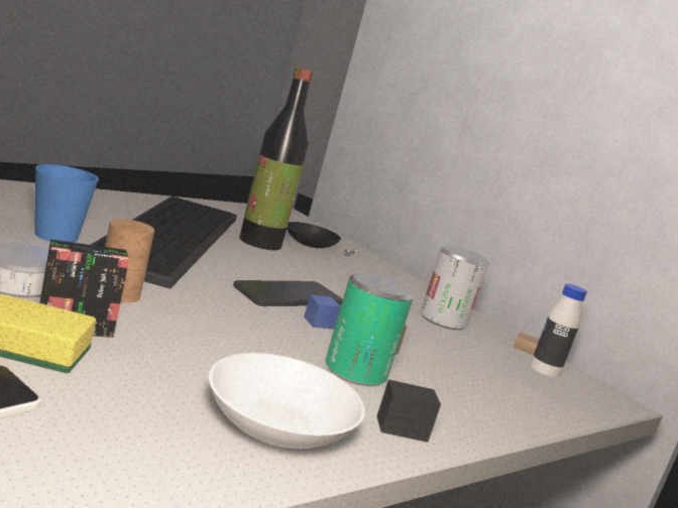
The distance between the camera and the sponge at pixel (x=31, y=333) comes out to 0.618 m.
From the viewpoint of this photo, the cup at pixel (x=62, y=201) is 0.921 m away.
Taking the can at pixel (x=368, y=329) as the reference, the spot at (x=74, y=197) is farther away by 0.168 m.
